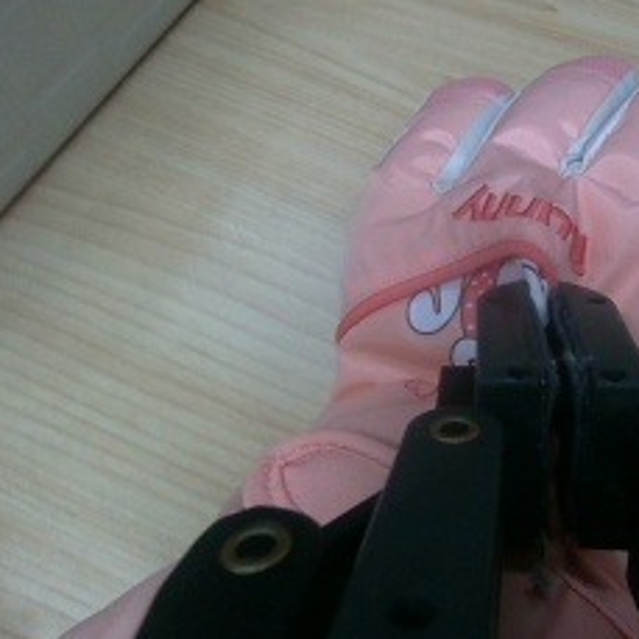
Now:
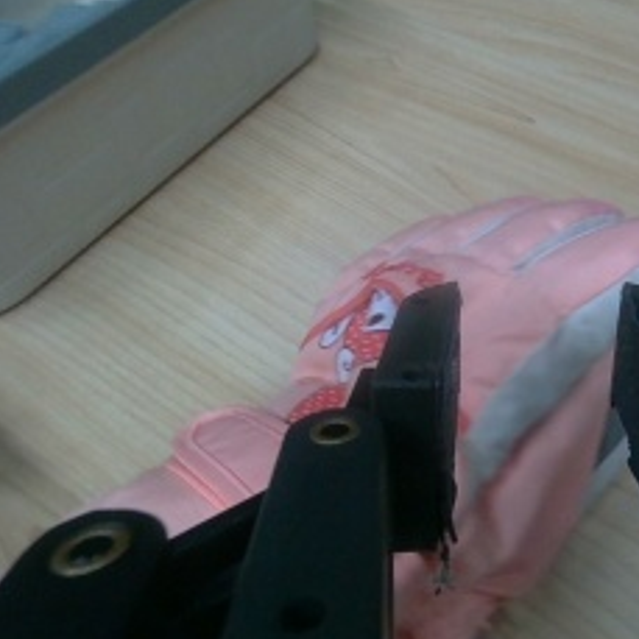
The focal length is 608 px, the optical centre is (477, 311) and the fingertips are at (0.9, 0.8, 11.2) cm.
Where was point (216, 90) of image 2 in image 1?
out of view
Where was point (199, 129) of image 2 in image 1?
[113, 52]
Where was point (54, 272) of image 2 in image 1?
out of view
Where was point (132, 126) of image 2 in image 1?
[15, 50]
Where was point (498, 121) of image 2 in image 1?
[511, 13]
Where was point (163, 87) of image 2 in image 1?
out of view
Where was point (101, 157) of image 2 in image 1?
out of view
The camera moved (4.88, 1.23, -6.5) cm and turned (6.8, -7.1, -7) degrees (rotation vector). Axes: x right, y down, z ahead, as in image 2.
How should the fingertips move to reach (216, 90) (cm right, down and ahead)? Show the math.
Match in image 1: out of view, so can't triangulate
Estimated depth ≈ 30.5 cm
Right of the camera ≈ -13.2 cm
Down from the camera ≈ -11.2 cm
Offset = (right, down, depth) - fingertips = (-13.2, -11.2, 30.5) - (0.9, 0.8, 11.2) = (-14.1, -12.0, 19.3) cm
Between the fingers? no
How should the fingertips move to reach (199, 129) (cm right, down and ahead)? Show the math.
Match in image 1: (113, 52)
Lens distortion: small
With the camera's turn undone = (113, 52) rotated by (-6.8, 7.1, 7) degrees = (247, 112)
Disparity in x = 247 - 199 = 48 px
Pixels from centre = 247 - 477 = -230 px
Depth = (focal length * move right - pixels from centre * move ahead) / disparity = (608 * 4.88 - (-230) * (-6.5)) / 48 = (2967.04 - 1495) / 48 = 1472.04 / 48 = 30.7 cm
Right of the camera = (x - centre x) * depth / focal length = (199 - 477) * 30.7 / 608 = -14.0 cm
Down from the camera = (y - centre y) * depth / focal length = (129 - 311) * 30.7 / 608 = -9.2 cm
Offset = (right, down, depth) - fingertips = (-14.0, -9.2, 30.7) - (0.9, 0.8, 11.2) = (-14.9, -10.0, 19.5) cm
Between the fingers? no
